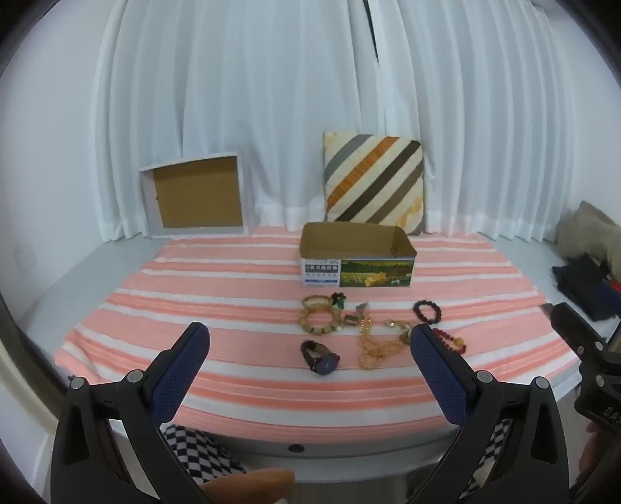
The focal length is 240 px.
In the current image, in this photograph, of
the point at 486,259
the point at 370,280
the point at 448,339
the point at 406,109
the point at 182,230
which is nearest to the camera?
the point at 448,339

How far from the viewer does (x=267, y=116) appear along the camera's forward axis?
761 millimetres

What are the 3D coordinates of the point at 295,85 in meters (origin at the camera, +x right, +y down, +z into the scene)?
(-0.046, -0.608, 0.694)

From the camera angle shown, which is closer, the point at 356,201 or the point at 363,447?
the point at 363,447

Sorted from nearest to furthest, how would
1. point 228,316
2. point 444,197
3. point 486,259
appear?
point 228,316 < point 486,259 < point 444,197

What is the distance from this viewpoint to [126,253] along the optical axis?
0.769 m

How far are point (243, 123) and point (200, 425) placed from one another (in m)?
0.915

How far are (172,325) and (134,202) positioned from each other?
0.751 metres

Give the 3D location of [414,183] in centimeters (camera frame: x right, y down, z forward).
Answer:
(40.7, -28.1, 82.4)

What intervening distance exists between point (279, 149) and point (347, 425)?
0.848 meters

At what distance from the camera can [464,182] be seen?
808 mm

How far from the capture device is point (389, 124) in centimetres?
80.9

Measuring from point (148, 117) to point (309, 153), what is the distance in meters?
0.719

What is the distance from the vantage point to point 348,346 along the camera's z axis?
414mm

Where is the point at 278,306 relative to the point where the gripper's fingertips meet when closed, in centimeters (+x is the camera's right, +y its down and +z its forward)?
(-6.5, 7.6, 39.1)

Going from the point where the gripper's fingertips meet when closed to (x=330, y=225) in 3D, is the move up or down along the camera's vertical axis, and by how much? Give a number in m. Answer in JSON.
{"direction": "up", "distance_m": 0.127}

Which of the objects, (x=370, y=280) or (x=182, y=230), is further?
(x=182, y=230)

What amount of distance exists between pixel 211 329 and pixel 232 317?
0.055 meters

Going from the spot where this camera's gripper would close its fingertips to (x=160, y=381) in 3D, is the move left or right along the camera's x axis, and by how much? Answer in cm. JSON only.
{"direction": "left", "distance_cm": 4.8}

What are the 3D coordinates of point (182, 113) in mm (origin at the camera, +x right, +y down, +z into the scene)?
(-503, -571, 732)

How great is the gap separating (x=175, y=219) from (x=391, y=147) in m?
0.954

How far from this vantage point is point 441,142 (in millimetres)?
752

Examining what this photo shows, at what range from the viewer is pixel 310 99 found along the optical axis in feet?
2.394

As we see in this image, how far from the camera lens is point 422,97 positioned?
2.279 feet

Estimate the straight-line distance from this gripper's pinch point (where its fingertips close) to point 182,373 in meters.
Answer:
0.075

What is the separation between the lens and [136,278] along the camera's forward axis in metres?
0.602
